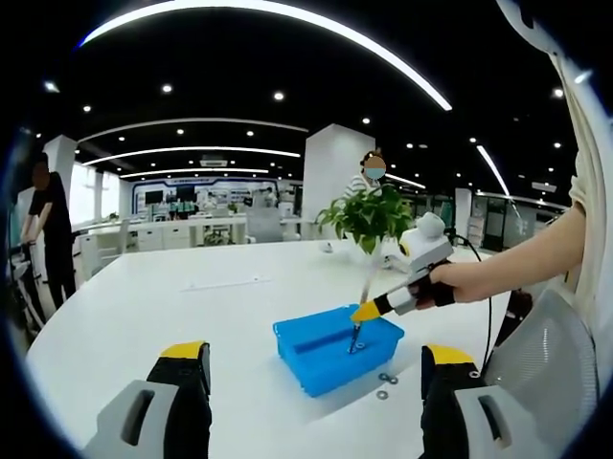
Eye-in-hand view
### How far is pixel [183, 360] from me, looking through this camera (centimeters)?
Around 7.2 centimeters.

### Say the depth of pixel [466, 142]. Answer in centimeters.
268.5 centimeters.

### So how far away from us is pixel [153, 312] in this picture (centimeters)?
Roughly 32.6 centimeters.

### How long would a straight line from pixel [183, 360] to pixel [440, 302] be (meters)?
roughly 0.313 meters

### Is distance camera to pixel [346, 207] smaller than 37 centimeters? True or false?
false

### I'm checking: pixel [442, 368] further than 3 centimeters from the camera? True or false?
true

